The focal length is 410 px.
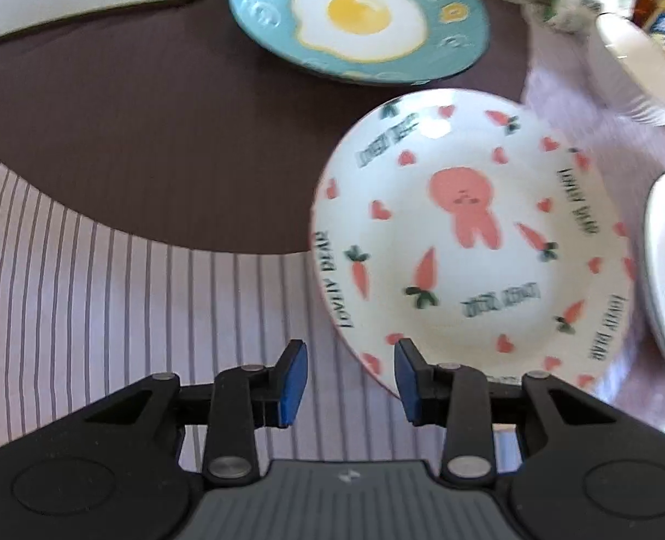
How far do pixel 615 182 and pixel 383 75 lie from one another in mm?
208

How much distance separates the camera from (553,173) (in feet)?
0.748

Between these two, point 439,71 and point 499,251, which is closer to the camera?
point 499,251

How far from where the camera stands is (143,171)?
22.6 centimetres

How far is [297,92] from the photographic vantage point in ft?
0.832

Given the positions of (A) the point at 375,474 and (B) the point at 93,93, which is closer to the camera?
(A) the point at 375,474

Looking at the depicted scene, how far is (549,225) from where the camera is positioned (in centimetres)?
22.7

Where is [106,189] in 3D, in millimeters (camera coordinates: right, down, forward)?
(-140, -48, 220)

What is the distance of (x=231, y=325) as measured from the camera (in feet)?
0.683

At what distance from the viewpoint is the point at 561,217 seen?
22.6cm

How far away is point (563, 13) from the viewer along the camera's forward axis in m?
0.302

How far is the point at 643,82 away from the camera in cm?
27.9

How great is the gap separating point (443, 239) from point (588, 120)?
0.205 meters

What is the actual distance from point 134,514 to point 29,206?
0.246m

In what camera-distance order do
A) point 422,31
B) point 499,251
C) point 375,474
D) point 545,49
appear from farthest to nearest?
point 545,49, point 422,31, point 499,251, point 375,474

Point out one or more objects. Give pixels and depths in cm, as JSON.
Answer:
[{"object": "rabbit plate", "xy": [473, 239], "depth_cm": 22.6}]

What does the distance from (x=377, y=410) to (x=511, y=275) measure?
4.27 inches

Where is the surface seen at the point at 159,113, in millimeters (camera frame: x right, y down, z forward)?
(-115, -102, 238)
